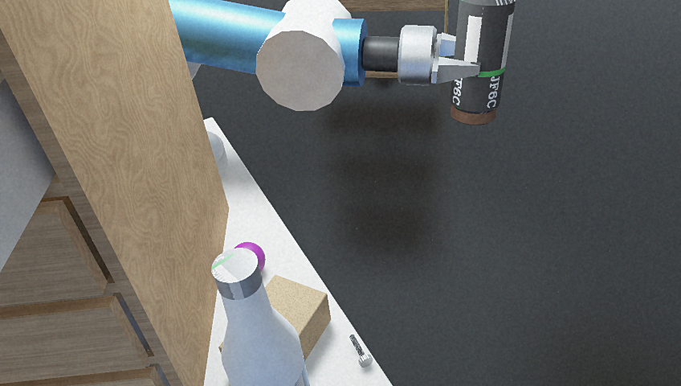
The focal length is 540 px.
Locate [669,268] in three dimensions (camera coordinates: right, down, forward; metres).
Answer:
(0.862, 0.197, 1.404)

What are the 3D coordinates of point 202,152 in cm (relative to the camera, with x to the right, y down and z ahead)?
(-16.4, -4.8, 63.6)

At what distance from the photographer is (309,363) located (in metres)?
0.549

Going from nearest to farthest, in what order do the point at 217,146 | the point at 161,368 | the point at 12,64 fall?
the point at 12,64
the point at 161,368
the point at 217,146

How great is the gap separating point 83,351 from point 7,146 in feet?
0.649

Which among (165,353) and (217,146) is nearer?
(165,353)

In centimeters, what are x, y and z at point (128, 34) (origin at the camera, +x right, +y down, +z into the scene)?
(-17.3, -13.0, 43.9)

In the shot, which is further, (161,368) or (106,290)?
(161,368)

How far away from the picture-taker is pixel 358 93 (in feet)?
7.339

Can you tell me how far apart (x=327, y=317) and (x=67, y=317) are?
0.870 feet

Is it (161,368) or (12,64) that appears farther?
(161,368)

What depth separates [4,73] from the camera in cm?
28.1

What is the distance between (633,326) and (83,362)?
4.119ft

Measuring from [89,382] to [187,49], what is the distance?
0.389 m

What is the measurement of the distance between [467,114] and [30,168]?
48.6 centimetres

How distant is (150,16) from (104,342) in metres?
0.292

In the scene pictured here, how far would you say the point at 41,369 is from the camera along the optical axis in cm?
43.0

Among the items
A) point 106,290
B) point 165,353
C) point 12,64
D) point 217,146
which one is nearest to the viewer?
point 12,64

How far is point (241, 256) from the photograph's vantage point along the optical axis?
352 millimetres

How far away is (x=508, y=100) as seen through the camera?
6.886ft

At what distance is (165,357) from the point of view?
1.477ft

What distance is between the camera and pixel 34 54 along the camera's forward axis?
0.295 metres

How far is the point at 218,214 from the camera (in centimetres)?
68.3
